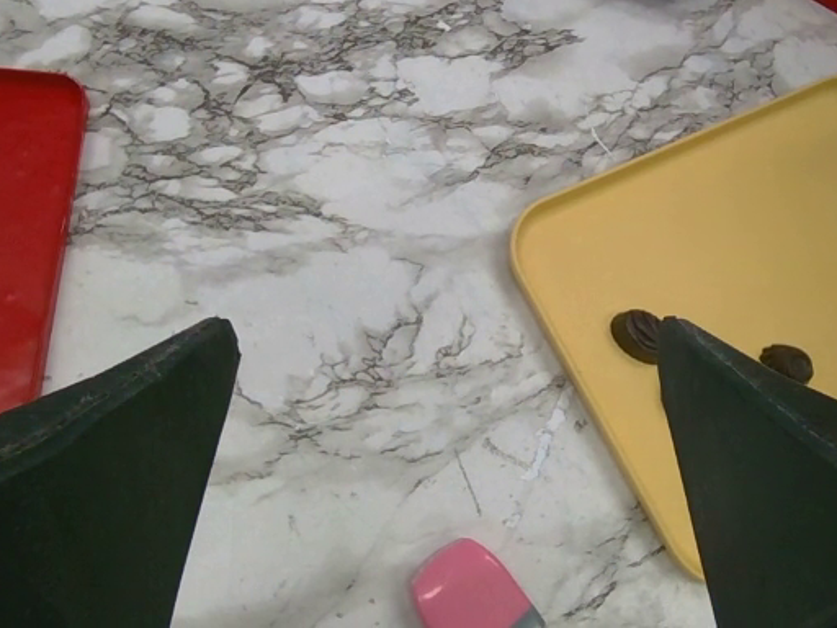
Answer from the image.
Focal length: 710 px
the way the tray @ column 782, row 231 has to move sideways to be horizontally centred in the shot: left.
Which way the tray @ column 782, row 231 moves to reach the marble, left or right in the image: left.
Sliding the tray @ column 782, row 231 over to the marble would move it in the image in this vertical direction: up.
